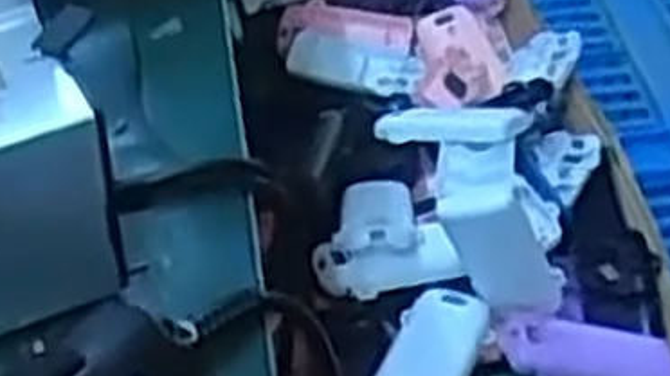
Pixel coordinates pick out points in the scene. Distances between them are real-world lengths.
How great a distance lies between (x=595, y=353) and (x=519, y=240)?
8.3 cm

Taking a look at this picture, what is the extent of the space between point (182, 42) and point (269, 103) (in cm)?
36.0

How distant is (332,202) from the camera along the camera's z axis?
83.8cm

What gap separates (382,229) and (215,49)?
0.935 ft

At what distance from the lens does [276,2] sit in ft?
3.343

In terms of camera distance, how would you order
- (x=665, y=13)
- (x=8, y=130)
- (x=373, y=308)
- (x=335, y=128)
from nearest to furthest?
(x=8, y=130) < (x=373, y=308) < (x=335, y=128) < (x=665, y=13)

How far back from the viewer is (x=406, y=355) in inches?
29.59

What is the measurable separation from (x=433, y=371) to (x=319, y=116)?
223mm

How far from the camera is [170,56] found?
21.26 inches

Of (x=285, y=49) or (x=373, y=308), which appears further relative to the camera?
(x=285, y=49)

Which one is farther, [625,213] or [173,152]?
[625,213]

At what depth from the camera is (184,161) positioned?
1.587 ft

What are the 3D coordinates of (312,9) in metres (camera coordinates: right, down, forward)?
(-0.016, -0.129, 0.996)

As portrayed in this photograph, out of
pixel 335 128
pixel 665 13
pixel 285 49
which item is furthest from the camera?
pixel 665 13

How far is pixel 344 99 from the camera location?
0.948 metres

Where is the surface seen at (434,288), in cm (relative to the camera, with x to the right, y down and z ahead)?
(5.6, 5.7, 80.4)

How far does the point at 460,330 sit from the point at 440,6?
31.2cm

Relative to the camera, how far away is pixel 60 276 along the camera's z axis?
420mm

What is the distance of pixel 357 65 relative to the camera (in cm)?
97.6

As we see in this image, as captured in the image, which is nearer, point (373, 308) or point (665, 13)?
point (373, 308)

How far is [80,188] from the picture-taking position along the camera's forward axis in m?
0.399

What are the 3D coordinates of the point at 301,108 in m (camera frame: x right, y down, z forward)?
(-0.022, -0.052, 0.911)
